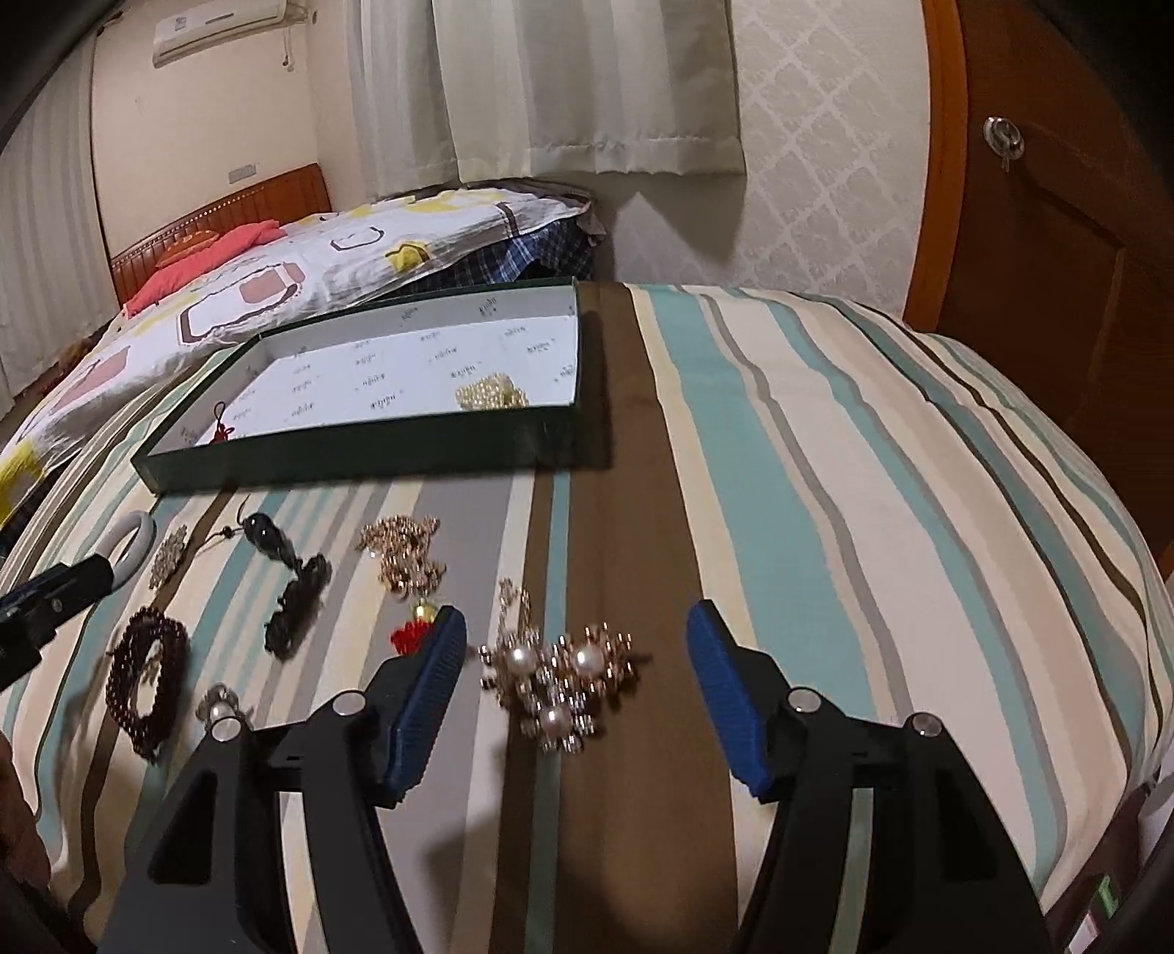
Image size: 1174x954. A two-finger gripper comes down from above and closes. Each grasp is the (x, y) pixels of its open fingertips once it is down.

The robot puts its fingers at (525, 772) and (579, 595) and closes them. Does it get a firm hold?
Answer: No

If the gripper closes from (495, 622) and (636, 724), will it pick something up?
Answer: Yes

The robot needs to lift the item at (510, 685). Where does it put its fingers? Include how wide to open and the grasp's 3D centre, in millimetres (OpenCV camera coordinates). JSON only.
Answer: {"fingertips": [[425, 696], [687, 644]], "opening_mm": 88, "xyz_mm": [-5, 55, 136]}

